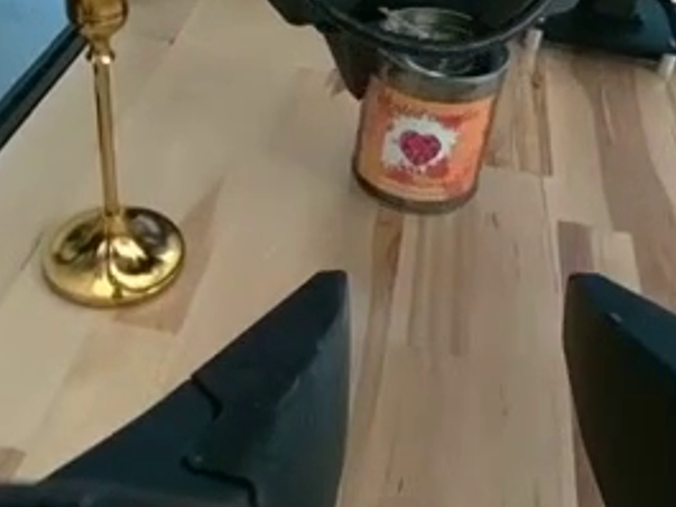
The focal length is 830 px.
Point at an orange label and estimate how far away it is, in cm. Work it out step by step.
Location: (424, 136)
Edges: (360, 134), (481, 154)
Span in the image = √((481 − 360)² + (154 − 134)²) = 123 px
Physical span ≈ 6.8 cm
Depth = focal length × physical span ÷ span in the image = 830 × 6.8 ÷ 123 = 45.9 cm
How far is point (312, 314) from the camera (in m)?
0.090
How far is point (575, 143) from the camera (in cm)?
54.9
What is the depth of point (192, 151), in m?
0.484
